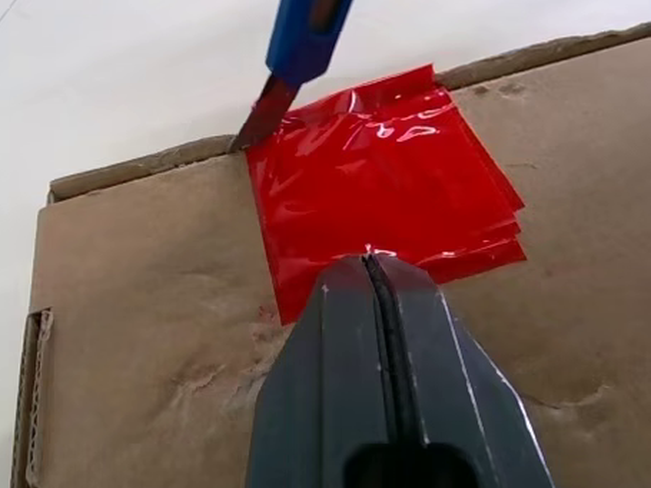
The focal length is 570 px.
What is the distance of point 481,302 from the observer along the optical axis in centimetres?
10.0

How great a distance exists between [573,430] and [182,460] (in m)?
0.060

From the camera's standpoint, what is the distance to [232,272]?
11.1cm

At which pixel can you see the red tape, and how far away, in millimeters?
(378, 186), 118 millimeters

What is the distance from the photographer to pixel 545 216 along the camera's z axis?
108 millimetres

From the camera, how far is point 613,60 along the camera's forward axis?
12.9 cm

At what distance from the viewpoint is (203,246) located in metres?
0.115

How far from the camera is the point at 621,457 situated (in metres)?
0.081

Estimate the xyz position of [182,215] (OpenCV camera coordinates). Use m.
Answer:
(-0.031, -0.006, 0.121)

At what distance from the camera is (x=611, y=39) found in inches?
5.32

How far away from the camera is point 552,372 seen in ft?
0.296

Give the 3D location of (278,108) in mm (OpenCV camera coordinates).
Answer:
(-11, -31, 129)

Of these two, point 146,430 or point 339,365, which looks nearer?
point 339,365

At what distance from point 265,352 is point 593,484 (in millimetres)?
54

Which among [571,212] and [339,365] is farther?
[571,212]

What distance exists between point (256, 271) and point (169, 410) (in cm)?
3.0

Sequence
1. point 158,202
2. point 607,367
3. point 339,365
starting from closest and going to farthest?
point 339,365 < point 607,367 < point 158,202

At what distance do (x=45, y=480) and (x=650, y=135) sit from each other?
5.16 inches
